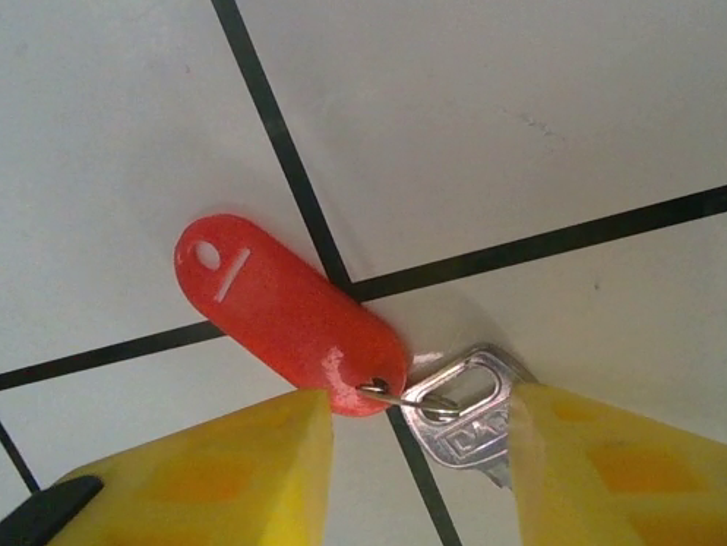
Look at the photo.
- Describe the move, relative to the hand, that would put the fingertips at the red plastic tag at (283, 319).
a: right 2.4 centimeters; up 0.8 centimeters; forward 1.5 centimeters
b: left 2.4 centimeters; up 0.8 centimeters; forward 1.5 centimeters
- b
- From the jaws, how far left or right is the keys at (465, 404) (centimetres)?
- Right 0.8 centimeters.
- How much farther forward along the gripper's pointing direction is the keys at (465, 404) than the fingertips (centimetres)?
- 0.7 centimeters.
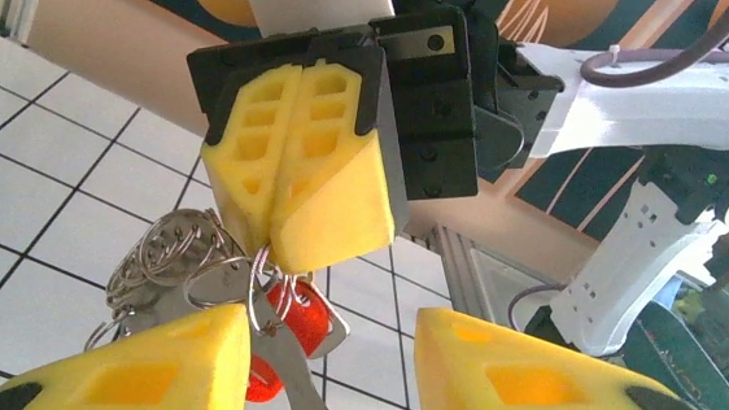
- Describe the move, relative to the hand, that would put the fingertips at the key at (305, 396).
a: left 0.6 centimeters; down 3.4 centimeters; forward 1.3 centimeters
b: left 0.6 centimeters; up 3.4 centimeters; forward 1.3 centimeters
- a
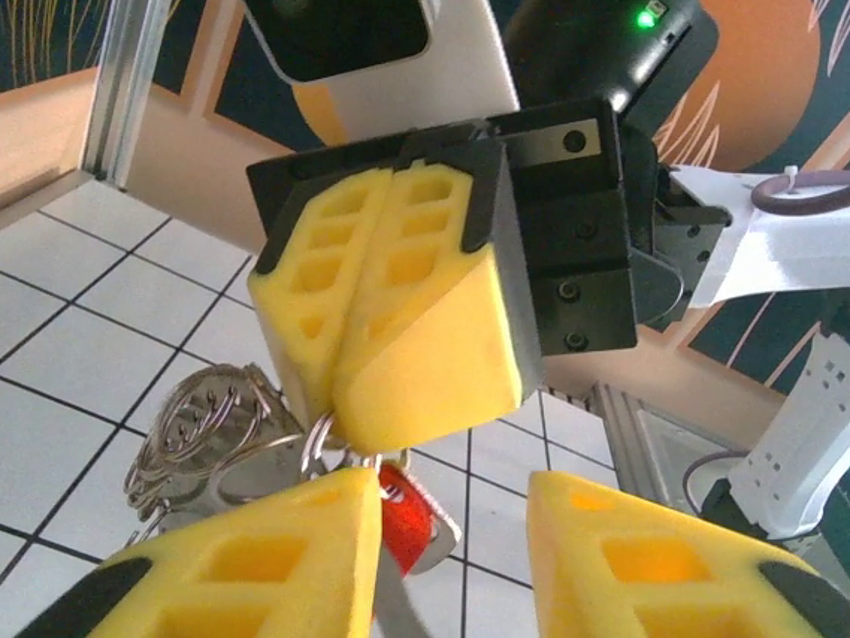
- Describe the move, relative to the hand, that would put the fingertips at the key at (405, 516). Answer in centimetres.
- Left 0.9 centimeters; down 1.6 centimeters; forward 1.1 centimeters.
